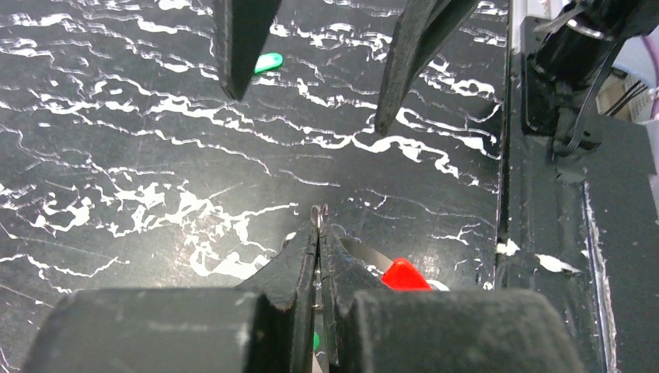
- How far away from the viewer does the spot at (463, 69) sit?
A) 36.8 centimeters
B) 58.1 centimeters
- A
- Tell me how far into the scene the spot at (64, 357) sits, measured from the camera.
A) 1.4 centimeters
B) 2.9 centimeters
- B
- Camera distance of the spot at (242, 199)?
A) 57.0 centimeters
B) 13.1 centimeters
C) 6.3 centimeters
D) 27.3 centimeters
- D
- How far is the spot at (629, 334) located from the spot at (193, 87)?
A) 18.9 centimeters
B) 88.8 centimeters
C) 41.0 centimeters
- C
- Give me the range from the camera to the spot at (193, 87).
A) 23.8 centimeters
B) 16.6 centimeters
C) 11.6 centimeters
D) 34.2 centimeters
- D
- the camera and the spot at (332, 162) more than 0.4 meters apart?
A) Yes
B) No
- B
